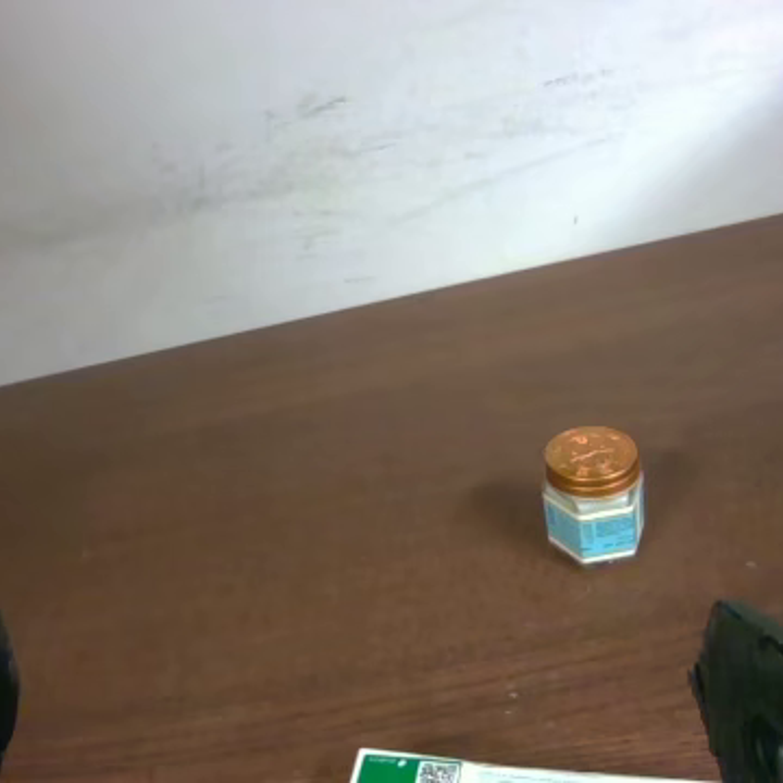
Checking: how far is the small jar from my camera right now? Tell me briefly. The small jar sits about 0.299m away.
Quick question, how long is the small jar? Tell me briefly. I'd put the small jar at 0.060m.
To pick up the small jar, how wide is it across? Tell me briefly. Probably around 0.041m.
